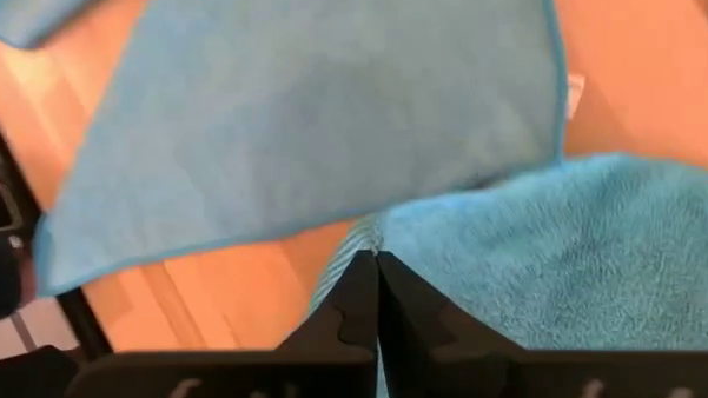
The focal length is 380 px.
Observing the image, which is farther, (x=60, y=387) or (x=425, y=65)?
(x=60, y=387)

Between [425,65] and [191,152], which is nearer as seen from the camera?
[425,65]

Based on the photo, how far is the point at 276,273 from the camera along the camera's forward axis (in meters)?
0.242

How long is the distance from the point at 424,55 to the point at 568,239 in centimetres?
11.6

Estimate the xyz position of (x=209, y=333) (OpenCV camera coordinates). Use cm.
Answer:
(-10.3, 9.6, 26.5)

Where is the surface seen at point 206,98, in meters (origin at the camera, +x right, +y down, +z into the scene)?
(-0.096, -0.065, 0.245)

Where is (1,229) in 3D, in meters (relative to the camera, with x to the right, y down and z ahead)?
(-0.274, 0.023, 0.287)

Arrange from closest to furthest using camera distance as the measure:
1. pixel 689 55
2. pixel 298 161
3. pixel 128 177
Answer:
pixel 689 55 < pixel 298 161 < pixel 128 177

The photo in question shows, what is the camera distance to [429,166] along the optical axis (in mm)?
204

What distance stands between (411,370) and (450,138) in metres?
0.149

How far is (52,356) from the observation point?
1.025 ft

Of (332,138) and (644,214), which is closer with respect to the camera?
(644,214)

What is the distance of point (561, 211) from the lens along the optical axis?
185 mm

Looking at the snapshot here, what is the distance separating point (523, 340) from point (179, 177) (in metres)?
0.233

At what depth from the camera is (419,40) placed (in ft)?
0.655

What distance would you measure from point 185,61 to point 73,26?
0.109 metres

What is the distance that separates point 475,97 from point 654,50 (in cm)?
7.5

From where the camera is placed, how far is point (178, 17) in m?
0.246

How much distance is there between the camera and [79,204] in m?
0.294

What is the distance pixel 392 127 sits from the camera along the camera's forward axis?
20.8 cm

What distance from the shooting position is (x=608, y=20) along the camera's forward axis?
0.173 meters

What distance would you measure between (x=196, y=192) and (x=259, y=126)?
67 millimetres

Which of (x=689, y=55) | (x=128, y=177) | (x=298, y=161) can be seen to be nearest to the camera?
(x=689, y=55)
